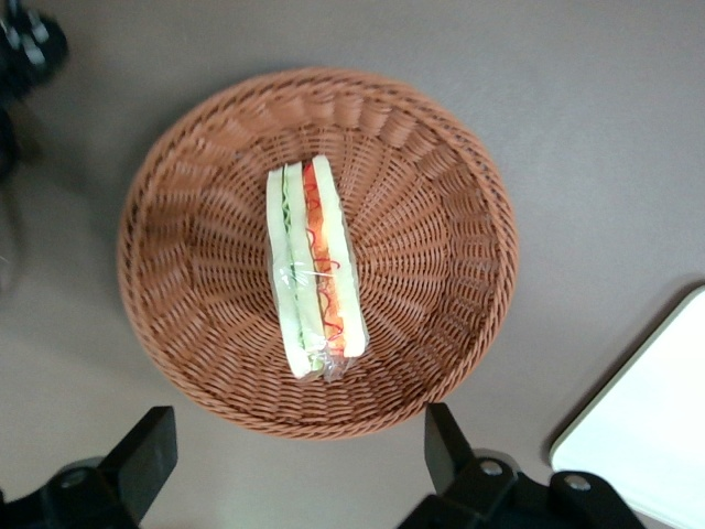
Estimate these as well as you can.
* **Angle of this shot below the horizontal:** 69 deg
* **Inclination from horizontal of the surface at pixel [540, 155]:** 0 deg
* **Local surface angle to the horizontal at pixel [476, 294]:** 62 deg
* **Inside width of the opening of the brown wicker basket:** 10.7 in
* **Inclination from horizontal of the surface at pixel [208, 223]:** 1 deg
